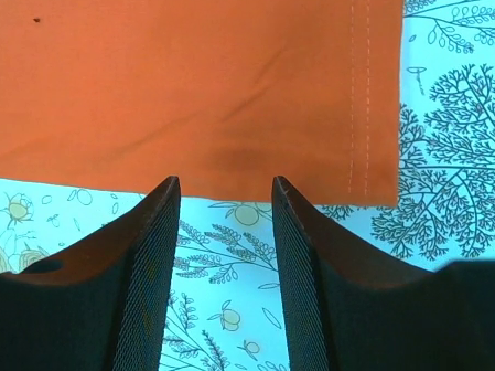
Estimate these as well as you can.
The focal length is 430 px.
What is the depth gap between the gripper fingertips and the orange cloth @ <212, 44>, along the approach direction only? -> 6.6 cm
